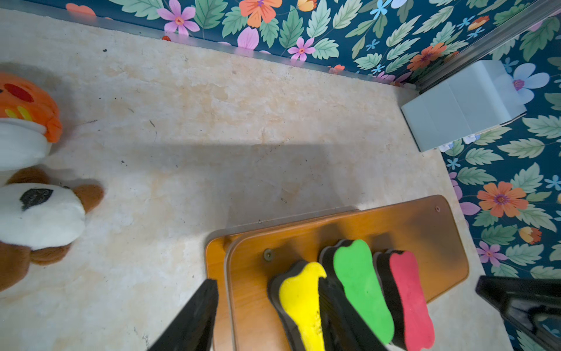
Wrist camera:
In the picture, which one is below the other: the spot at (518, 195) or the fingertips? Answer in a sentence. In the picture, the fingertips are below the spot at (518, 195).
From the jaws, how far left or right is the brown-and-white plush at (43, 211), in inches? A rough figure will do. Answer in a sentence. To line the gripper up with the brown-and-white plush at (43, 211), it needs to move 8 inches left.
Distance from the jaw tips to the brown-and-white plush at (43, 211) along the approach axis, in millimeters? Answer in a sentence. The gripper's remaining advance to be level with the brown-and-white plush at (43, 211) is 86 millimeters.
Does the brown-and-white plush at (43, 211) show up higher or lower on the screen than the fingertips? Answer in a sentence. In the picture, the brown-and-white plush at (43, 211) appears higher than the fingertips.
